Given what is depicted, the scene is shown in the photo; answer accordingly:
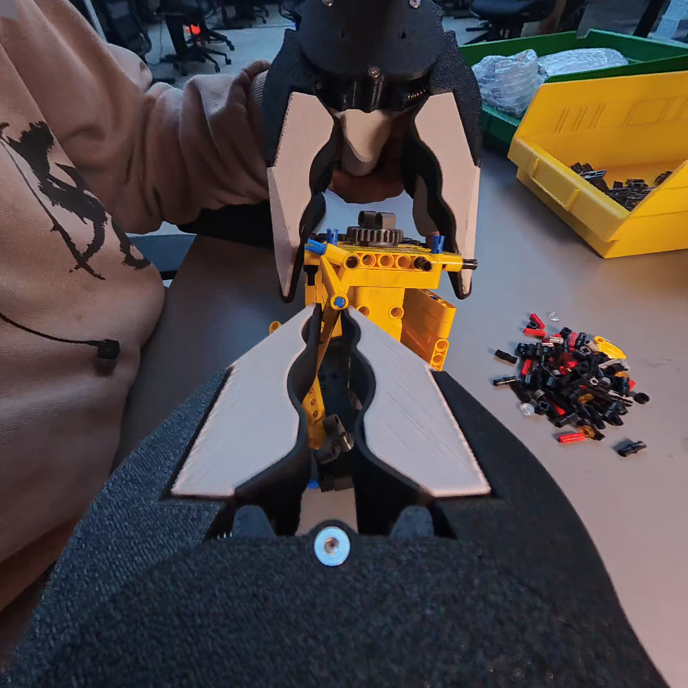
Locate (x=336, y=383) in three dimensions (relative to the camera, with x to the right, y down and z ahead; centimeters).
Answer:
(-0.5, 2.0, 16.3)

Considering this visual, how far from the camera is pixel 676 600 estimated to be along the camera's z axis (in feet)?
0.544

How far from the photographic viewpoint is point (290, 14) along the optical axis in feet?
9.670

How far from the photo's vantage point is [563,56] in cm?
50.7

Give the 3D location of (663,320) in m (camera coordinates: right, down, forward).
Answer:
(0.274, -0.020, 0.282)

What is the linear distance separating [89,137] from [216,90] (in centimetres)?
11.5

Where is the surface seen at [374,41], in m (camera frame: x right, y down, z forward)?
(0.015, -0.150, 0.157)

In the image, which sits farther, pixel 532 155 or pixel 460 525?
pixel 532 155

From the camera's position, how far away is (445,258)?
14.7 centimetres

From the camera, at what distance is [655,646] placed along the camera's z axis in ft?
0.510

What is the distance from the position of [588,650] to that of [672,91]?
24.26 inches

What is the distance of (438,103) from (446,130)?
0.015m

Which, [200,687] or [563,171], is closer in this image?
[200,687]

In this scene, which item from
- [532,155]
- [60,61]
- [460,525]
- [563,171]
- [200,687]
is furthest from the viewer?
[532,155]

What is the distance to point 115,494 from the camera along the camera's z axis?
0.203 feet

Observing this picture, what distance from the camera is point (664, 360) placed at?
0.256 metres

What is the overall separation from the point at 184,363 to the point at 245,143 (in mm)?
191

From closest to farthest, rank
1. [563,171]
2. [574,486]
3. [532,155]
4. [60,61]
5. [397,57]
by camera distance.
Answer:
[397,57] → [574,486] → [60,61] → [563,171] → [532,155]

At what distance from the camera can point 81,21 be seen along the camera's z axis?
0.243m

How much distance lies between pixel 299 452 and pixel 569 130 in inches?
21.22

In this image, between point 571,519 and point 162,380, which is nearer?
point 571,519

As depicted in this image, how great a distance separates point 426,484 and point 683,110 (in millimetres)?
632

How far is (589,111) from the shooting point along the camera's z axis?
0.398 metres
